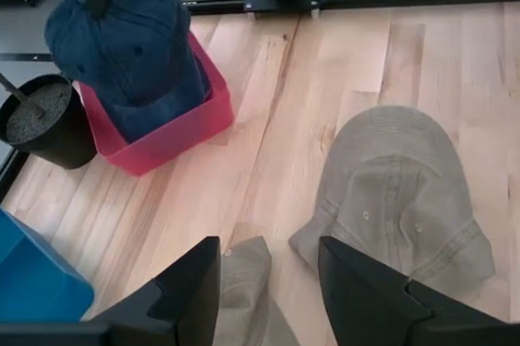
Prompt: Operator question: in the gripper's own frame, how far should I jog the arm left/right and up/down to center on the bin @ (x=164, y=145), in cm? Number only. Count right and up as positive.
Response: [-11.0, -4.5]

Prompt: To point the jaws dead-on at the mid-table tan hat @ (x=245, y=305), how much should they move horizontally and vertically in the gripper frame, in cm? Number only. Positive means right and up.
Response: [-0.5, -14.8]

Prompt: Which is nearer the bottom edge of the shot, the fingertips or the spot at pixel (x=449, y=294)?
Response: the spot at pixel (x=449, y=294)

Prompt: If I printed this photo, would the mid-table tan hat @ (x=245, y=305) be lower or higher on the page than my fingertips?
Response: lower

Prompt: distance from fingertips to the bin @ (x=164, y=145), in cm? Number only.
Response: 38.5

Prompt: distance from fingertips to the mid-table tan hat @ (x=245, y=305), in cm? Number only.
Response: 22.5

